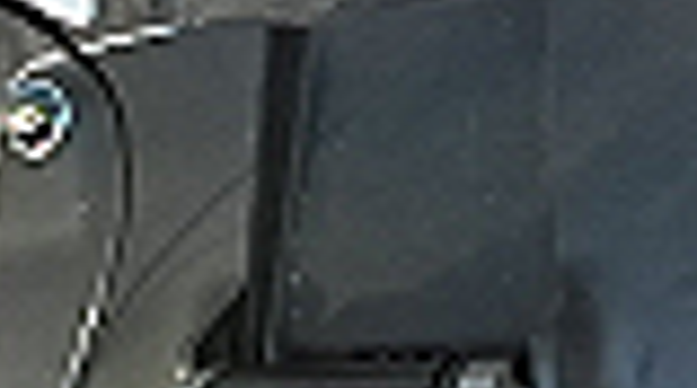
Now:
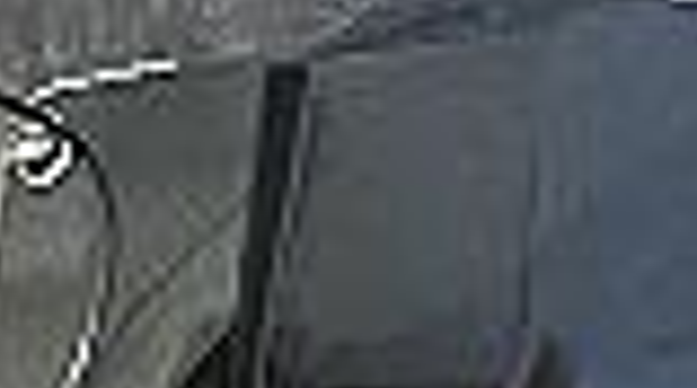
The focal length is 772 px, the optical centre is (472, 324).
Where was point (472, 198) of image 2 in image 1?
[485, 149]
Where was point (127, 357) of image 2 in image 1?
[136, 323]
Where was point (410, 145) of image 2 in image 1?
[418, 100]
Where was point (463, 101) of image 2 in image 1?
[470, 54]
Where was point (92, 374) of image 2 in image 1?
[101, 340]
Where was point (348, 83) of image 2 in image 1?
[352, 41]
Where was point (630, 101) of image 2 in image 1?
[647, 39]
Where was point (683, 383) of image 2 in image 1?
out of view
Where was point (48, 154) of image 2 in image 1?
[43, 123]
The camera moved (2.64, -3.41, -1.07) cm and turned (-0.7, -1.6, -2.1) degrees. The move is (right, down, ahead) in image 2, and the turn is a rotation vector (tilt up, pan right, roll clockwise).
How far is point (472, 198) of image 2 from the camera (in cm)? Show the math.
Match in image 1: (485, 149)
Lens distortion: small
Without the rotation = (485, 149) rotated by (0.7, 1.6, 2.1) degrees = (513, 140)
Parallax in y = 140 - 198 = -58 px
Pixels from centre = 140 - 324 = -184 px
Depth = (focal length * move down - pixels from centre * move ahead) / parallax = (772 * (-3.41) - (-184) * (-1.07)) / (-58) = (-2632.52 - 196.88) / (-58) = -2829.4 / (-58) = 48.8 cm
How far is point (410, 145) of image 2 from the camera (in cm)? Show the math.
Match in image 1: (418, 100)
Lens distortion: small
Without the rotation = (418, 100) rotated by (0.7, 1.6, 2.1) degrees = (448, 89)
Parallax in y = 89 - 145 = -56 px
Pixels from centre = 89 - 324 = -235 px
Depth = (focal length * move down - pixels from centre * move ahead) / parallax = (772 * (-3.41) - (-235) * (-1.07)) / (-56) = (-2632.52 - 251.45) / (-56) = -2883.97 / (-56) = 51.5 cm
